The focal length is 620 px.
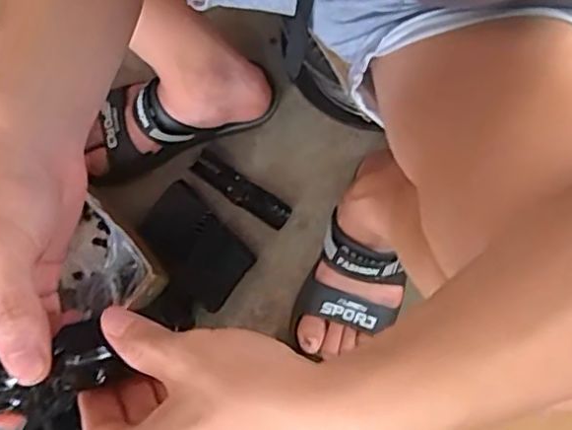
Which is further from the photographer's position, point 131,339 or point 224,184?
point 224,184

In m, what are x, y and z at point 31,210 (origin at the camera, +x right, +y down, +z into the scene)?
(-0.122, -0.002, 0.301)

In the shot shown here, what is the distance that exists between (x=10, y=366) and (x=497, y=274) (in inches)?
8.26

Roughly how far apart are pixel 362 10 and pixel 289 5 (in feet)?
0.351

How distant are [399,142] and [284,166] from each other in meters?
0.311

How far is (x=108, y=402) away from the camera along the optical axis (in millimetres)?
299

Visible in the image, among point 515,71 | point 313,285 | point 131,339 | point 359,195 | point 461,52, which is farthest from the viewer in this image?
point 313,285

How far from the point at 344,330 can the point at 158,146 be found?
0.298 metres

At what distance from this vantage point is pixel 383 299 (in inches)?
26.72

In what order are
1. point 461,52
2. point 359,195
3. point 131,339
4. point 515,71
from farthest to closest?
1. point 359,195
2. point 461,52
3. point 515,71
4. point 131,339

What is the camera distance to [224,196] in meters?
0.730

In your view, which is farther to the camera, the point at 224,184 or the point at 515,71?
the point at 224,184

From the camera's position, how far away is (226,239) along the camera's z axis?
724 millimetres

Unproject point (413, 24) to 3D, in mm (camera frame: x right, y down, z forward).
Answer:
(99, -148, 481)

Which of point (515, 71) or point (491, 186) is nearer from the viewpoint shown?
point (491, 186)

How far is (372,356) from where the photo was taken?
0.749 ft

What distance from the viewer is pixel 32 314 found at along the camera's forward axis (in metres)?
0.281

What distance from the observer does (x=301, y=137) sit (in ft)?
2.514

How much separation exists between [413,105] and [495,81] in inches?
3.46

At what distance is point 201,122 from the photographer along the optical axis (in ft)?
2.273

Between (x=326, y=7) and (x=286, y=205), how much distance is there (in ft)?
0.878

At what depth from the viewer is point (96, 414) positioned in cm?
29.4

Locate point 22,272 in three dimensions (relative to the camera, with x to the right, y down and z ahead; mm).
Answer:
(-120, 26, 285)
